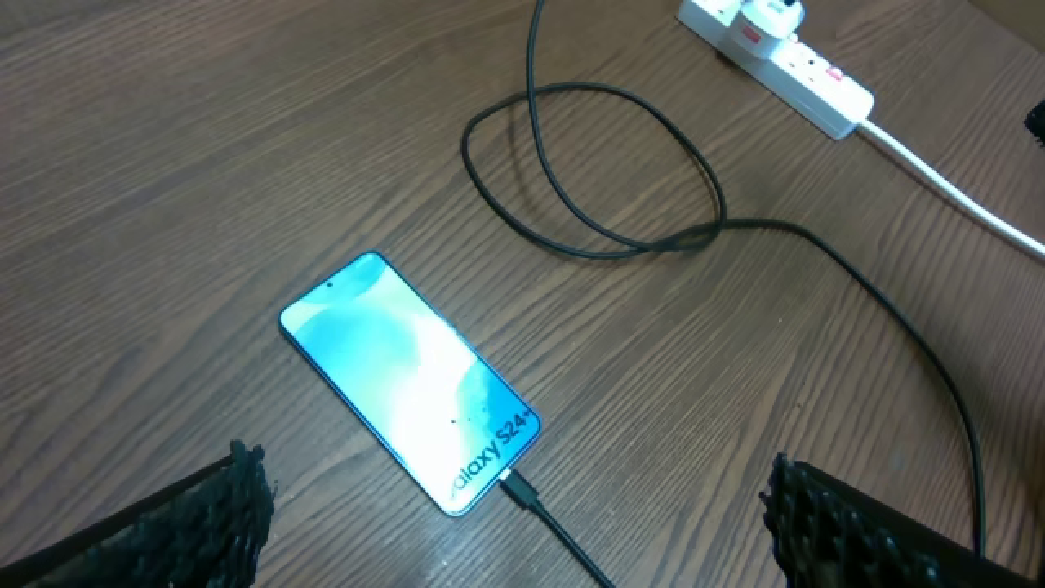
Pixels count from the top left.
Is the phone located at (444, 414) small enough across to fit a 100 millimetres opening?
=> yes
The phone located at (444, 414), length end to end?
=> close to 155 millimetres
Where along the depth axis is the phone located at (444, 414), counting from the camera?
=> Roughly 306 millimetres.
